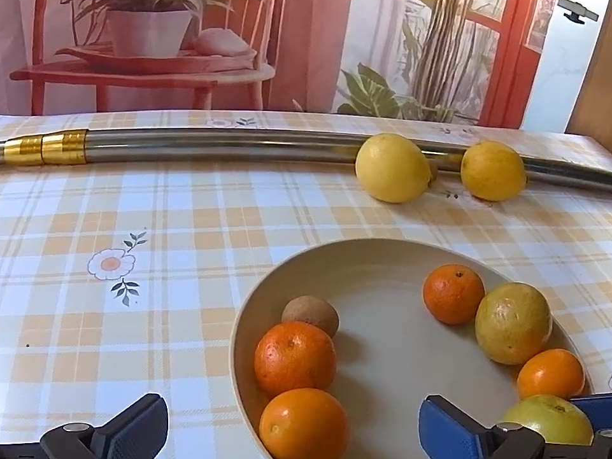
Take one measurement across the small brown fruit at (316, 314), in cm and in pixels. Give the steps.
True size ≈ 2.9 cm
Endpoints: (286, 305), (339, 321)
Size in the image = √((339 - 286)² + (321 - 305)²) = 55 px
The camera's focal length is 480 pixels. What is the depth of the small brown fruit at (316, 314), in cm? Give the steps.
Depth = focal length · true size / size in the image = 480 · 2.9 / 55 = 25.3 cm
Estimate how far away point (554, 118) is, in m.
1.057
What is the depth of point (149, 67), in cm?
72.7
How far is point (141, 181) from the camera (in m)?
0.369
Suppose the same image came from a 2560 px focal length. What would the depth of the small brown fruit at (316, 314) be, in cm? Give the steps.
Depth = focal length · true size / size in the image = 2560 · 2.9 / 55 = 135.0 cm
